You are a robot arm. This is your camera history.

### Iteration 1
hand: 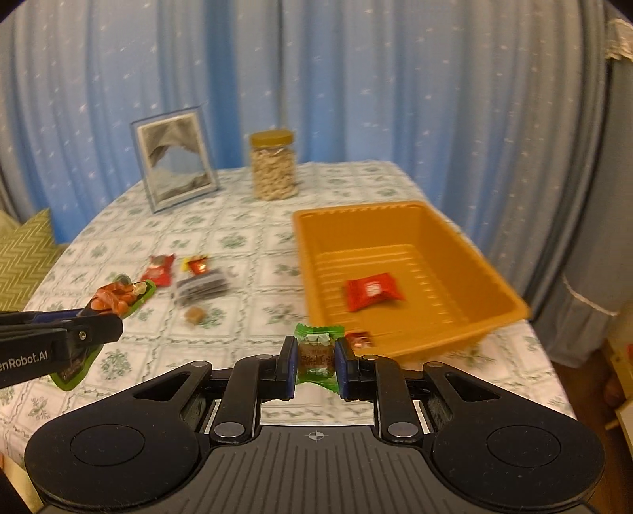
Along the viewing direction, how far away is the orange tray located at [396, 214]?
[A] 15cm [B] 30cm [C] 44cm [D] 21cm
[C]

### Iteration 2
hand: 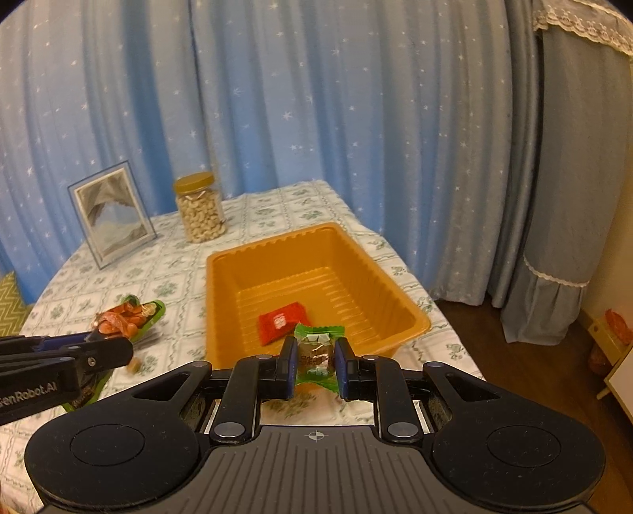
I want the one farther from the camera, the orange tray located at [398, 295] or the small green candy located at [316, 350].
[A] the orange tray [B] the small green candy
[A]
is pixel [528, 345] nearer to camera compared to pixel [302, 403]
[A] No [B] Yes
[A]

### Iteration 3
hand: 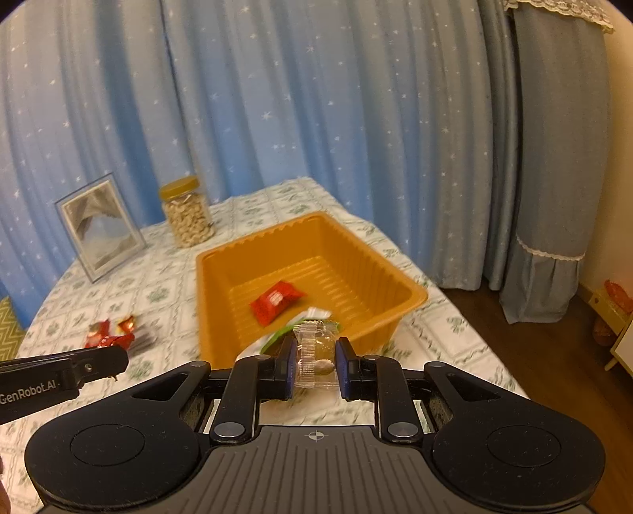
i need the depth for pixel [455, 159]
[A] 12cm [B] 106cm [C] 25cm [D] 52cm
[B]
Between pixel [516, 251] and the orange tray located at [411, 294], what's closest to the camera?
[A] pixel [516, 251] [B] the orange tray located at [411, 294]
[B]
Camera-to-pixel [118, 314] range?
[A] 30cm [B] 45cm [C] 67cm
[B]
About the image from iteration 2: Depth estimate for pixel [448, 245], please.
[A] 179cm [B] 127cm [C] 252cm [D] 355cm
[B]
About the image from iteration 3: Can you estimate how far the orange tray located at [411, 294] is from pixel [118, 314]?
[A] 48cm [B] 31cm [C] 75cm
[A]
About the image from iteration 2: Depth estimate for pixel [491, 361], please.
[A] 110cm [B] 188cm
[A]
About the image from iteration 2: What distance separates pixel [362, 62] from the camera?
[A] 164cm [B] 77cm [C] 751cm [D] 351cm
[B]
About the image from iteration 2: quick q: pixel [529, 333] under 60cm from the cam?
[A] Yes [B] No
[B]
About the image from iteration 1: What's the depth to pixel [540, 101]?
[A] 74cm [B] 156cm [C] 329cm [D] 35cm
[A]
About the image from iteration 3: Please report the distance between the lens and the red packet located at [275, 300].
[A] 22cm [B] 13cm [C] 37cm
[C]
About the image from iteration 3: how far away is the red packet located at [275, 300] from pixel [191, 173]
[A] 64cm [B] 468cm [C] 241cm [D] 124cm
[A]
